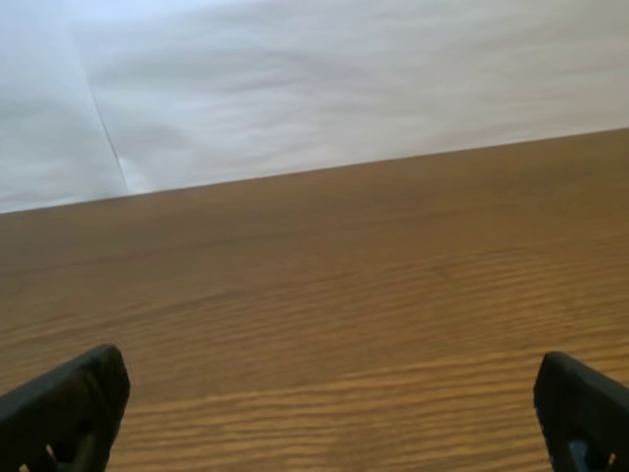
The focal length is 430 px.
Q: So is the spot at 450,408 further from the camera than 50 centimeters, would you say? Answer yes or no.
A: no
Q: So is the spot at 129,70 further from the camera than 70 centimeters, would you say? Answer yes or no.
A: no
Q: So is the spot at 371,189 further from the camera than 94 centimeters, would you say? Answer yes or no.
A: no
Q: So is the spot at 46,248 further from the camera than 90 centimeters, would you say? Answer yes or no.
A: no
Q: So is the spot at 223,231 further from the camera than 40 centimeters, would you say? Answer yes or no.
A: yes
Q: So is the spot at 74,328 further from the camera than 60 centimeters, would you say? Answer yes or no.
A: no
